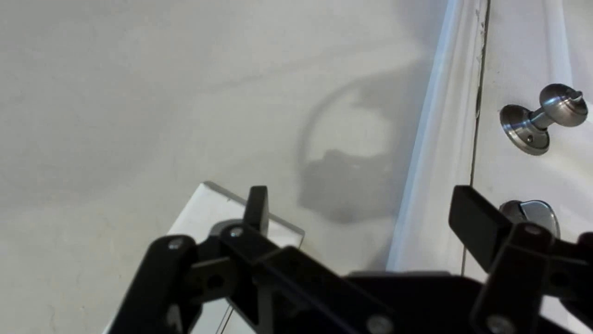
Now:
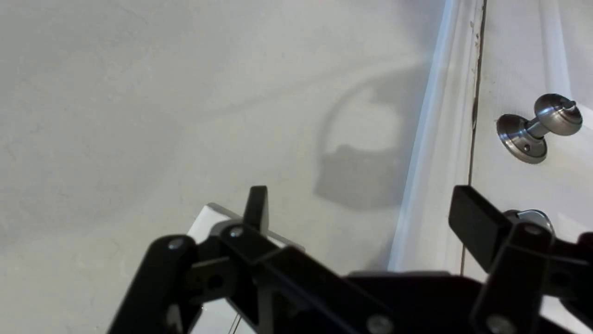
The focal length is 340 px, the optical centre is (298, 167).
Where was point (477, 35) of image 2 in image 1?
[482, 24]
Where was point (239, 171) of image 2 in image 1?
[237, 151]
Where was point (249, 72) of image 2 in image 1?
[248, 50]
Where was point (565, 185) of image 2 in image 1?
[567, 178]
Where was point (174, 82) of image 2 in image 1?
[170, 56]
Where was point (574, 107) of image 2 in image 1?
[580, 98]
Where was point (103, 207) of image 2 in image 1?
[91, 182]
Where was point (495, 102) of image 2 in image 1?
[498, 92]
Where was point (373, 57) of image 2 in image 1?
[377, 40]
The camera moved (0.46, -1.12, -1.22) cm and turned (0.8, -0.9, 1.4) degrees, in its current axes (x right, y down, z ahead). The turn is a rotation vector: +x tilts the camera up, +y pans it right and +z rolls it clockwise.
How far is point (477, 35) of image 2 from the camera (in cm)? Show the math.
In image 1: (482, 24)
Lens distortion: small
With the camera's turn undone = (482, 24) rotated by (-0.8, 0.9, -1.4) degrees = (484, 24)
Shift in y = 24 - 35 = -11 px
Pixels from centre = 24 - 167 = -143 px
Depth = (focal length · move down - pixels from centre · move ahead) / shift = (340 · (-1.12) - (-143) · (-1.22)) / (-11) = (-380.8 - 174.46) / (-11) = -555.26 / (-11) = 50.5 cm
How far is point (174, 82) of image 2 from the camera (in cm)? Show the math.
In image 1: (170, 56)
Lens distortion: small
With the camera's turn undone = (170, 56) rotated by (-0.8, 0.9, -1.4) degrees = (174, 65)
Shift in y = 65 - 82 = -17 px
Pixels from centre = 65 - 167 = -102 px
Depth = (focal length · move down - pixels from centre · move ahead) / shift = (340 · (-1.12) - (-102) · (-1.22)) / (-17) = (-380.8 - 124.44) / (-17) = -505.24 / (-17) = 29.7 cm
